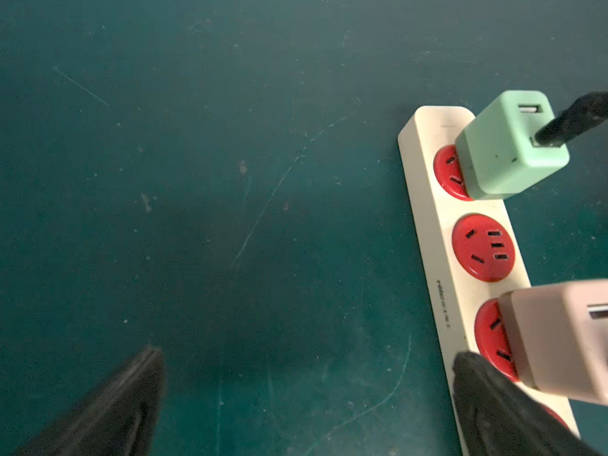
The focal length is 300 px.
**Question:** Is the pointing axis of your fingers within 0.05 m of the pink adapter at (576, 335)? Return a boolean.
**Answer:** False

**Question:** Project the fingertip-to-pink adapter at (576, 335) vector onto the approach axis: how long is it? Roughly is fine.
**Answer:** 0.02 m.

**Question:** Robot, how far up or down in your own frame do you need to shift to line up with the green adapter at (508, 147)? Roughly is fine.
**Answer:** 0.04 m up.

**Question:** How far are the tips of the gripper jaws from the red socket? Roughly is fine.
**Answer:** 0.13 m.

